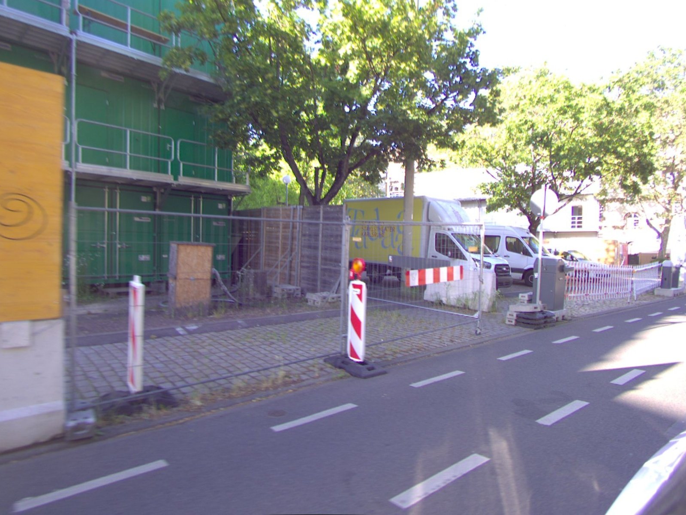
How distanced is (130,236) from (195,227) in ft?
6.37

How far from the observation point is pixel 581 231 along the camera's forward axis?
35.4 meters

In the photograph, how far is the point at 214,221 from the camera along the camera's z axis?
13.1 meters

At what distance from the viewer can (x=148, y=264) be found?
1164cm

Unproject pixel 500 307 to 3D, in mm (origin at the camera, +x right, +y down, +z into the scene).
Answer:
(4137, 1279, 11574)

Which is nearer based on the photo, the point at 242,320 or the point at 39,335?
the point at 39,335

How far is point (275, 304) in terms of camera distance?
1033 cm

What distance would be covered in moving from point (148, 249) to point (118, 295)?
1.75 metres

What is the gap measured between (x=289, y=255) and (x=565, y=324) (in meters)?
7.19

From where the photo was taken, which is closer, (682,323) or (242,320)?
(242,320)

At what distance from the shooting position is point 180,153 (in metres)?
12.2

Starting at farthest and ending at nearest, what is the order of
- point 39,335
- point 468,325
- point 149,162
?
point 149,162 → point 468,325 → point 39,335

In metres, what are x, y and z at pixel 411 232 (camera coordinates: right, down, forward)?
(2.06, -0.73, 13.01)

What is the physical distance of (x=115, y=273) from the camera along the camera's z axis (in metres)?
11.0

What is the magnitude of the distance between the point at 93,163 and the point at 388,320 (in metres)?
7.55

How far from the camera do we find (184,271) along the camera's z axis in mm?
8473

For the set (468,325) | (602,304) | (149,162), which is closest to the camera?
(468,325)

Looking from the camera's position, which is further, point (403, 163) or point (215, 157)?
point (403, 163)

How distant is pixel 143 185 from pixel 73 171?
91.2 inches

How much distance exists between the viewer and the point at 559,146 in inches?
709

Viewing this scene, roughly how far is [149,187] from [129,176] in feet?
4.68

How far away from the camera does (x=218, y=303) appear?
390 inches

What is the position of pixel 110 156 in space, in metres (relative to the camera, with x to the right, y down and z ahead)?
(-6.09, -2.55, 10.77)
